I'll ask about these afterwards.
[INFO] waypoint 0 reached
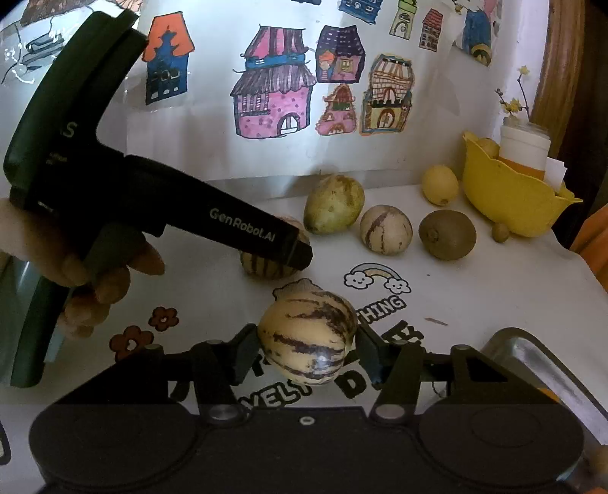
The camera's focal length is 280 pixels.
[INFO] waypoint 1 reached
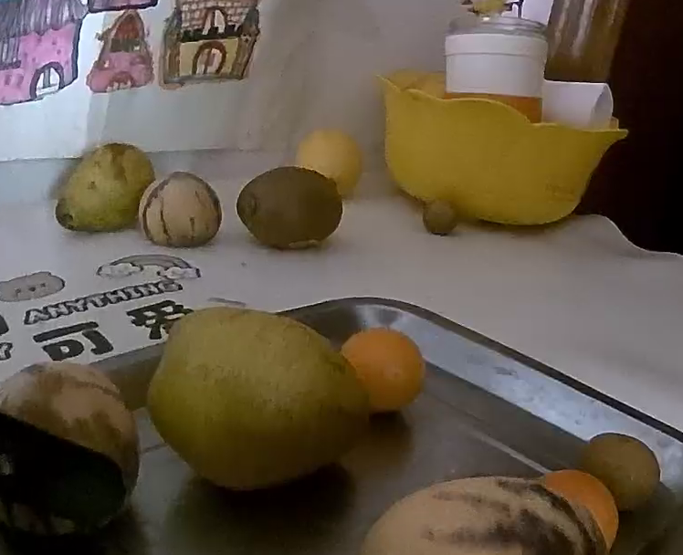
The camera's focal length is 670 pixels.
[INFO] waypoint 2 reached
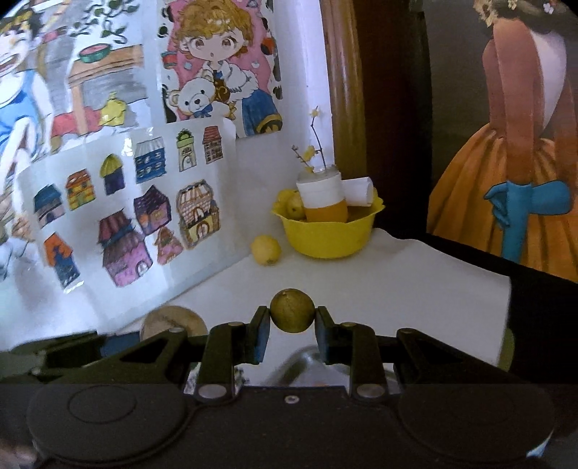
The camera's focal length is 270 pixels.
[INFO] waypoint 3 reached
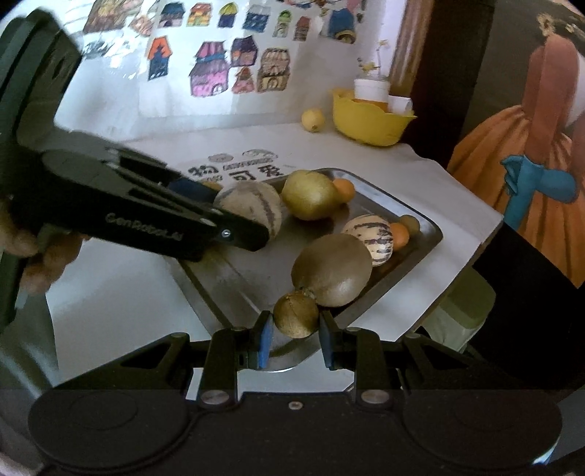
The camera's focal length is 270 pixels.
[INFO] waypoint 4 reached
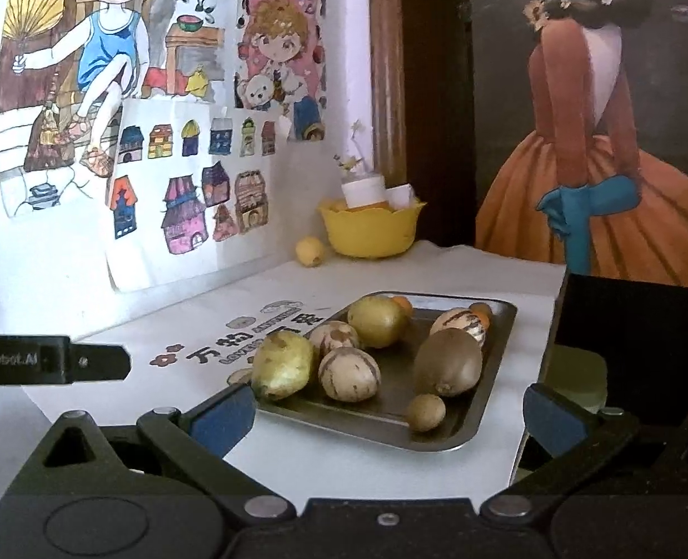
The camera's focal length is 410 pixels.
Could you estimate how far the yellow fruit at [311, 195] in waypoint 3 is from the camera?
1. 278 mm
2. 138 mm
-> 1.
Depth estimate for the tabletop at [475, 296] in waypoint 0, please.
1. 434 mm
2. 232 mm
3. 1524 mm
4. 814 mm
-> 2.
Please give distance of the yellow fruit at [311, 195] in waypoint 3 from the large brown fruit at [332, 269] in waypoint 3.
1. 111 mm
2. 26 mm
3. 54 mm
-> 1.
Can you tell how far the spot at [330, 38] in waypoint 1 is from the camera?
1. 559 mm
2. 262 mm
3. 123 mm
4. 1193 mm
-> 1.
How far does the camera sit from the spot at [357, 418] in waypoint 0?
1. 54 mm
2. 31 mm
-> 1.
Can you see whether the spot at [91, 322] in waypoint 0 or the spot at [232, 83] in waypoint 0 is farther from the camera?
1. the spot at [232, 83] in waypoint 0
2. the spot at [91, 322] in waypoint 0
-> 1.
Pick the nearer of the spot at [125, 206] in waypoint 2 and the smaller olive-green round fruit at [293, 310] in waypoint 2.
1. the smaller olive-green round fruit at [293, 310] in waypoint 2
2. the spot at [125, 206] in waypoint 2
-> 1.
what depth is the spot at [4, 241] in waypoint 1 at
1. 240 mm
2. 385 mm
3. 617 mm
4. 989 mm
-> 2.
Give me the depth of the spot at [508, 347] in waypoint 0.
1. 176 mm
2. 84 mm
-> 1.
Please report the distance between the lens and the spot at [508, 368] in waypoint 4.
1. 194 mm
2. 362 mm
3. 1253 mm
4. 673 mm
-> 2.
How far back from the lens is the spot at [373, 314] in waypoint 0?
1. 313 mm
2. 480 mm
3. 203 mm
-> 3.
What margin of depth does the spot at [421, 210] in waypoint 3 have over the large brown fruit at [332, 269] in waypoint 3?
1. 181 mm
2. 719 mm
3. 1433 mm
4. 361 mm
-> 1.
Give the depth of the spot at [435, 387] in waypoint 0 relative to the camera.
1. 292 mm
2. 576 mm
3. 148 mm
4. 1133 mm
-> 3.
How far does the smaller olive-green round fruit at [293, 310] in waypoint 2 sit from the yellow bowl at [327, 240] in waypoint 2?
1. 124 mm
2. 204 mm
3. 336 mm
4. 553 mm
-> 3.
